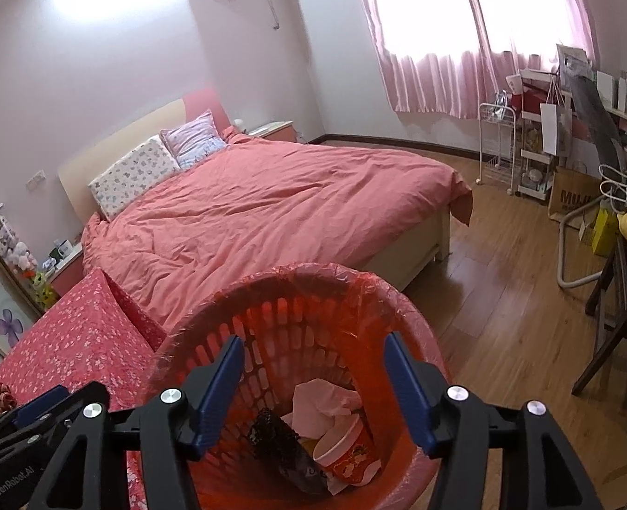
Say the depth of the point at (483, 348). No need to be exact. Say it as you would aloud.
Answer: Eighty-three centimetres
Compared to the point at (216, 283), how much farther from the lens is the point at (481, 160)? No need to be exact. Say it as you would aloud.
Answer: Ninety-three centimetres
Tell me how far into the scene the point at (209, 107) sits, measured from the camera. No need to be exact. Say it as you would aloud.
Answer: Two hundred seven centimetres
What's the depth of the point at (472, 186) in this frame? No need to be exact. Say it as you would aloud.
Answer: One hundred sixty-four centimetres
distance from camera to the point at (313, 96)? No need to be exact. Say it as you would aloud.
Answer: Two hundred seventy-seven centimetres
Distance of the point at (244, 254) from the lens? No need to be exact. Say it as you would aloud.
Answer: Seventy-seven centimetres
